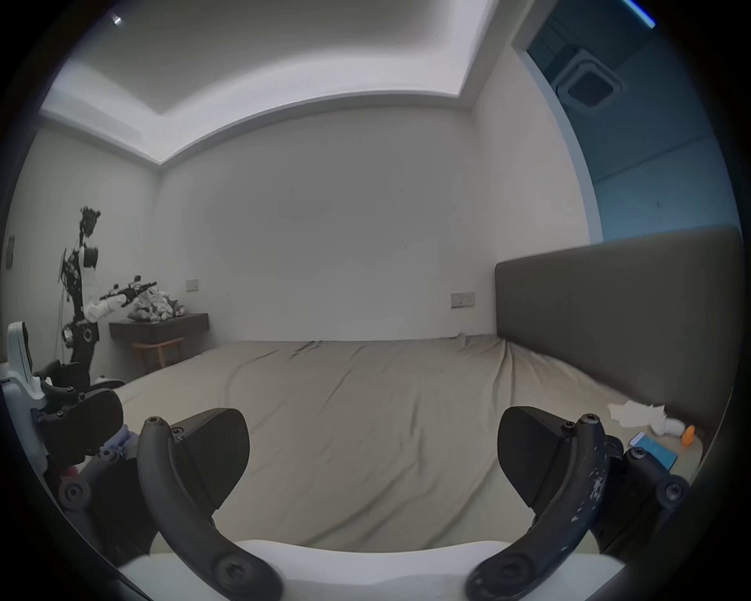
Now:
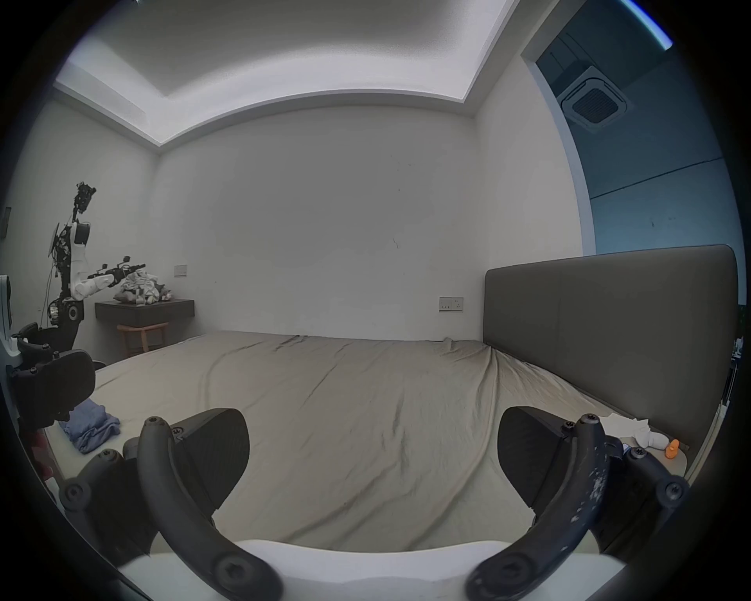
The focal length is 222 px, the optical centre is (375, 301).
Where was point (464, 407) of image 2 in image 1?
[480, 404]
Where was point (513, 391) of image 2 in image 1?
[529, 384]
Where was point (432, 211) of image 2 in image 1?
[437, 209]
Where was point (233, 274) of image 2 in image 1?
[245, 286]
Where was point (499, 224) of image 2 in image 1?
[505, 216]
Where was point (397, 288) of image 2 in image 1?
[408, 288]
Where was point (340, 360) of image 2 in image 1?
[356, 364]
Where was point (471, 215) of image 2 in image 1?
[476, 209]
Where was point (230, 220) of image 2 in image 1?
[238, 233]
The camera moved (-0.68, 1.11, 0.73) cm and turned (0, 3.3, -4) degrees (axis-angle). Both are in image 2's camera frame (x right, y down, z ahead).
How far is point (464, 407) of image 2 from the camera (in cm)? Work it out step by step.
Same point in image 1: (480, 404)
Lens distortion: too large to triangulate
Depth ~ 59.7 cm
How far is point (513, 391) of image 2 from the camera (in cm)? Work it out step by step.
Same point in image 1: (529, 384)
Lens distortion: too large to triangulate
Depth ~ 66.5 cm
